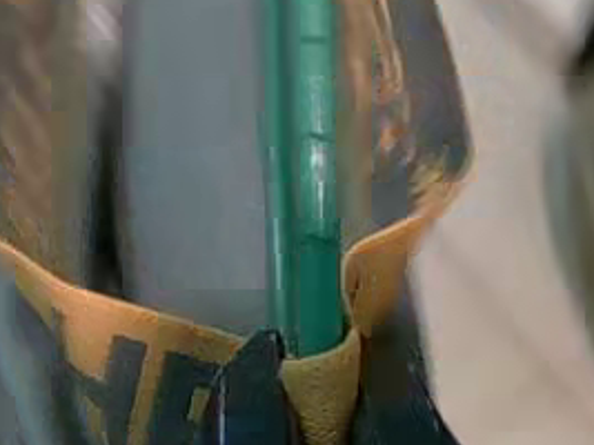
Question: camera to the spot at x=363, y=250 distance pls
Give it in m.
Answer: 0.107 metres

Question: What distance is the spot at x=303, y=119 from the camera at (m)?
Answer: 0.113 metres

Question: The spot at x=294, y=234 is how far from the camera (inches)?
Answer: 4.1 inches

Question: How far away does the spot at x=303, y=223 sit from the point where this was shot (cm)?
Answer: 10.4 centimetres

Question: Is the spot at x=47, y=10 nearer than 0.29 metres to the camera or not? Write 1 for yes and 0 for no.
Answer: 1

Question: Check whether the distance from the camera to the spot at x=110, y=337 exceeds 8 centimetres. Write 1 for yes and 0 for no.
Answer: 1

